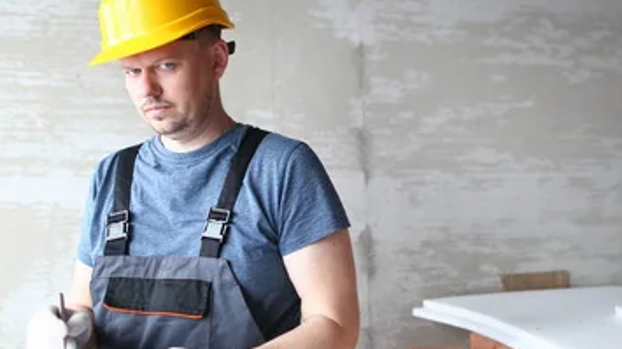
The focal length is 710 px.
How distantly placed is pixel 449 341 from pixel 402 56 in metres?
1.10

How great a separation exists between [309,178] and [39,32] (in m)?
1.52

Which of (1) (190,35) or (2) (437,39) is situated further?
(2) (437,39)

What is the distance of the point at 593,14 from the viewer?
9.39ft

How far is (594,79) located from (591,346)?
1493 millimetres

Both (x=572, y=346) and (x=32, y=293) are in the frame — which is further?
(x=32, y=293)

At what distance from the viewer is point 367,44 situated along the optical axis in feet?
8.88

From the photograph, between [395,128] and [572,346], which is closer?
[572,346]

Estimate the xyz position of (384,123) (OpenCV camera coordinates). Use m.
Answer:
(0.28, -0.19, 2.68)

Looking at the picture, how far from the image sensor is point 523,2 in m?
2.82

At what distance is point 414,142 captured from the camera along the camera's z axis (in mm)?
2696

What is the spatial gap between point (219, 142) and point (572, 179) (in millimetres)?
1724

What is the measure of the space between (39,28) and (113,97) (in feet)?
1.13

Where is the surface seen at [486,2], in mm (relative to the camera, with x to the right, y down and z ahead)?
(690, -673, 2797)

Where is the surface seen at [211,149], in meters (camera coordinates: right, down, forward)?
(-0.22, -0.05, 1.60)

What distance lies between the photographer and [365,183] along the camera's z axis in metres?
2.65

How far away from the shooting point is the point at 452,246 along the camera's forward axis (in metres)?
2.69

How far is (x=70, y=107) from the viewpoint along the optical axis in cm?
257

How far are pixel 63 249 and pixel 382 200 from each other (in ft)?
3.82

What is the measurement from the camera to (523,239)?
8.97 ft

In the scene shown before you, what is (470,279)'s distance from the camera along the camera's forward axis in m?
2.69
